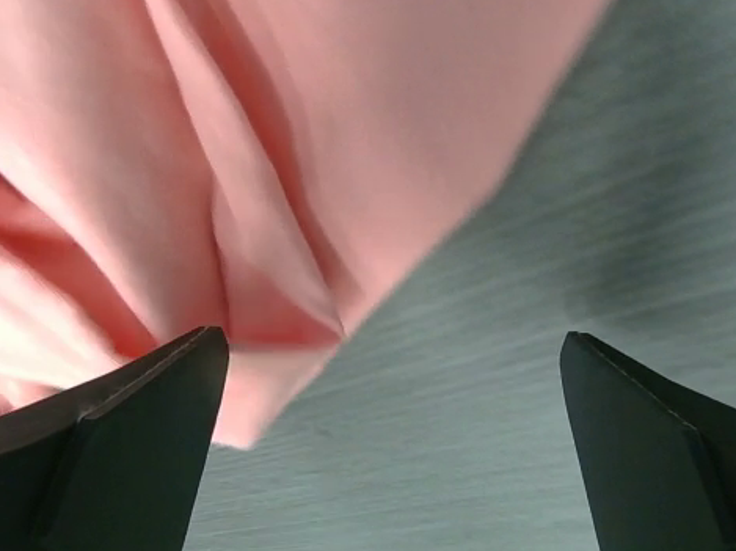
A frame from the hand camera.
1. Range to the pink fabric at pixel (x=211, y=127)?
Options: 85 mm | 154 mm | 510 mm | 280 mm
154 mm
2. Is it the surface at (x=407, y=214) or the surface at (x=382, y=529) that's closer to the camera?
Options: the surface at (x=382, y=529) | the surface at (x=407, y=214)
the surface at (x=407, y=214)
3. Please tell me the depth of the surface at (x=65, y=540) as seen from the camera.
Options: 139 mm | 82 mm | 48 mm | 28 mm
82 mm
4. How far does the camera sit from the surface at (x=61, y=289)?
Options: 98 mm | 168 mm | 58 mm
168 mm
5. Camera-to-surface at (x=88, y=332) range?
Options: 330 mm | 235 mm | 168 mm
168 mm
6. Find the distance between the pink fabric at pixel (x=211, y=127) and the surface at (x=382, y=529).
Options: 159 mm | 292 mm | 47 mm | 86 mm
159 mm
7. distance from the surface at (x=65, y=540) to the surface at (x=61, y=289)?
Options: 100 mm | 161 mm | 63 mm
100 mm
